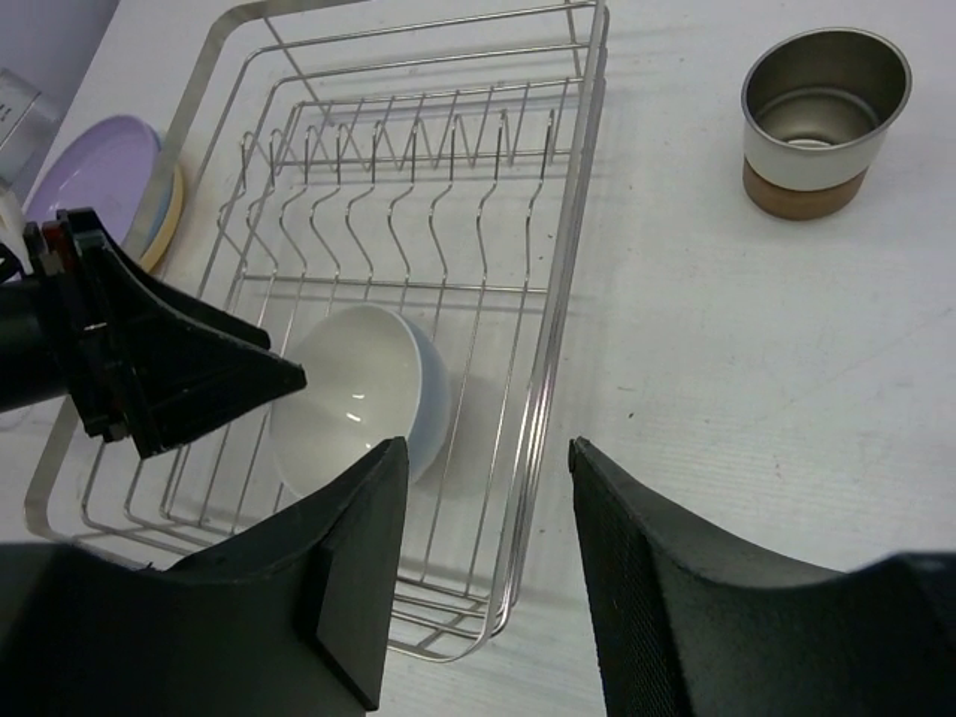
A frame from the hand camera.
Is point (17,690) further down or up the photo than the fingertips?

Down

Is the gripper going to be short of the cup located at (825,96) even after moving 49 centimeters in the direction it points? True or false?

False

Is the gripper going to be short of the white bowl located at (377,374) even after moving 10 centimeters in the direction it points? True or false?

True

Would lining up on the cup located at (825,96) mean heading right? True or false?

True

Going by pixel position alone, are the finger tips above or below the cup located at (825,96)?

Below

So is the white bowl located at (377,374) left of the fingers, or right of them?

Left

